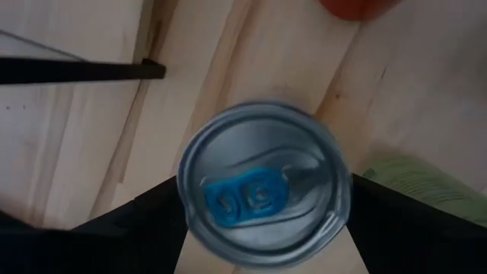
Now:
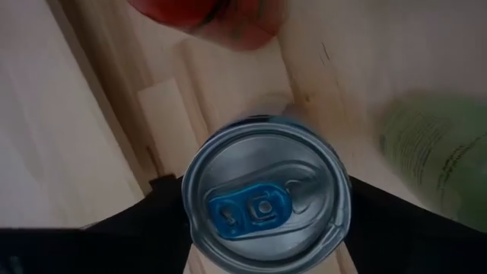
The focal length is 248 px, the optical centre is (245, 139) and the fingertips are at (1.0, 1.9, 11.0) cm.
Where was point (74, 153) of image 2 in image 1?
out of view
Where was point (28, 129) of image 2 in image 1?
out of view
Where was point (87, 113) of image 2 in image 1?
out of view
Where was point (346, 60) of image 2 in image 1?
[392, 91]
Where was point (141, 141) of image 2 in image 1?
[159, 13]
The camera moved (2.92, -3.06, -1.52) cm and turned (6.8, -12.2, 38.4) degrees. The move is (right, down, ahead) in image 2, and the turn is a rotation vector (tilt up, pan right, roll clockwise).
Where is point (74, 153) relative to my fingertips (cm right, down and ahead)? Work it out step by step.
Match in image 1: out of view, so can't triangulate
Depth by eye ≈ 19.8 cm
Right of the camera = (x - centre x) · depth / focal length = (74 - 245) · 19.8 / 248 = -13.7 cm
Down from the camera = (y - centre y) · depth / focal length = (153 - 139) · 19.8 / 248 = 1.1 cm
From the fingertips = (right, down, depth) - fingertips = (-13.7, 1.1, 19.8) - (1.0, 1.9, 11.0) = (-14.7, -0.8, 8.8) cm
Would closing now pinch that exact spot? no
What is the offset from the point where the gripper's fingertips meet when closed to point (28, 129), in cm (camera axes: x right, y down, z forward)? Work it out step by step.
Match in image 1: out of view, so can't triangulate
Depth by eye ≈ 20.3 cm
Right of the camera ≈ -18.0 cm
Down from the camera ≈ -0.8 cm
From the fingertips = (right, down, depth) - fingertips = (-18.0, -0.8, 20.3) - (1.0, 1.9, 11.0) = (-19.0, -2.7, 9.3) cm
Would closing now pinch that exact spot? no
